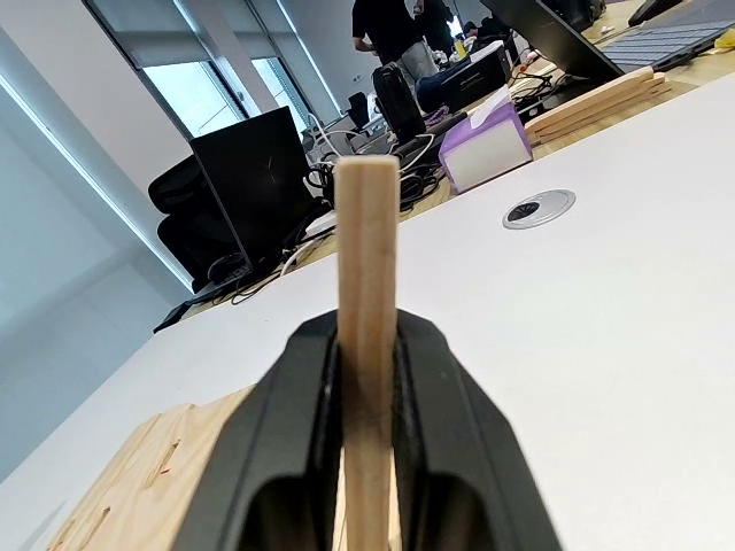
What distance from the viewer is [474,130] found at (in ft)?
1.389

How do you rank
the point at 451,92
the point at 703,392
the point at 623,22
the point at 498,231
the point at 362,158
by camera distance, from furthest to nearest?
the point at 451,92
the point at 623,22
the point at 498,231
the point at 703,392
the point at 362,158

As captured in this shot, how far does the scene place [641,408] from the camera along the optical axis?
14.0cm

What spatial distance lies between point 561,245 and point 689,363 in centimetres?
12.3

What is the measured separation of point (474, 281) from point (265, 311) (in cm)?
30.3

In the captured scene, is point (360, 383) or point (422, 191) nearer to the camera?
point (360, 383)

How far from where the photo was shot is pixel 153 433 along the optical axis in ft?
1.010

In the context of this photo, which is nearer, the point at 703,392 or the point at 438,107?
the point at 703,392

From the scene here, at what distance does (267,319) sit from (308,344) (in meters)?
0.389

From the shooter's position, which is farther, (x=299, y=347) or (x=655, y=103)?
(x=655, y=103)

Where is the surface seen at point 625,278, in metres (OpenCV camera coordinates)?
(0.144, -0.010, 0.195)

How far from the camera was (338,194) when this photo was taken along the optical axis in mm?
73

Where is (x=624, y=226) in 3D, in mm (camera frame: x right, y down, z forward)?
(167, -46, 227)

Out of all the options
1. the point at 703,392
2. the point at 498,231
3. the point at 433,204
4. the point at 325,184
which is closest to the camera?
the point at 703,392

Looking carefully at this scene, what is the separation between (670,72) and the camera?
0.400m

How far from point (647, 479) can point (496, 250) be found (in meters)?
0.195

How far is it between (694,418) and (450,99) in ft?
3.937

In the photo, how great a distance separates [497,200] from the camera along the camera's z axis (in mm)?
362

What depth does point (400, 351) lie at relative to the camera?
0.076m

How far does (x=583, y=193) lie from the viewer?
0.285 meters

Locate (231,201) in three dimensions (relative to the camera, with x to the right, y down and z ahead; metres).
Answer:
(-0.243, -0.171, 0.626)

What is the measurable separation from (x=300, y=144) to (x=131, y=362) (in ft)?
1.947

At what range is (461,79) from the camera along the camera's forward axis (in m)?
1.074
